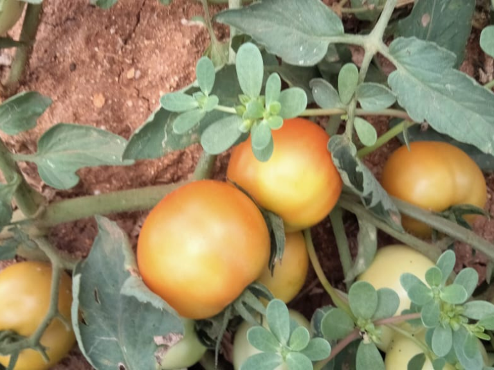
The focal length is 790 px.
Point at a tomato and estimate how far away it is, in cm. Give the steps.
Pixel: (202, 246)
Edges: (165, 299), (241, 191)
Span in pixels = √((241 - 165)² + (299 - 191)²) = 132 px
Real span ≈ 5.9 cm
Distance = focal length × real span / span in pixels = 790 × 5.9 / 132 = 35.3 cm
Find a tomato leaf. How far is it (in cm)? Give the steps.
Pixel: (74, 153)
Edges: (23, 159), (126, 141)
Span in pixels = √((126 - 23)² + (159 - 141)²) = 105 px
Real span ≈ 5.0 cm
Distance = focal length × real span / span in pixels = 790 × 5.0 / 105 = 37.6 cm
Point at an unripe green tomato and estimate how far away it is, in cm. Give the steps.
Pixel: (390, 278)
Edges: (381, 349), (401, 245)
Span in pixels = √((401 - 381)² + (349 - 245)²) = 106 px
Real span ≈ 5.4 cm
Distance = focal length × real span / span in pixels = 790 × 5.4 / 106 = 40.2 cm
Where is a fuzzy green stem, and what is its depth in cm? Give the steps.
Pixel: (323, 277)
Edges: (303, 230), (354, 318)
Span in pixels = √((354 - 303)² + (318 - 230)²) = 102 px
Real span ≈ 5.3 cm
Distance = focal length × real span / span in pixels = 790 × 5.3 / 102 = 41.0 cm
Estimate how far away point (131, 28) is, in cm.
45.5
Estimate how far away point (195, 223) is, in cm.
34.9
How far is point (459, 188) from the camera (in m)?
0.416
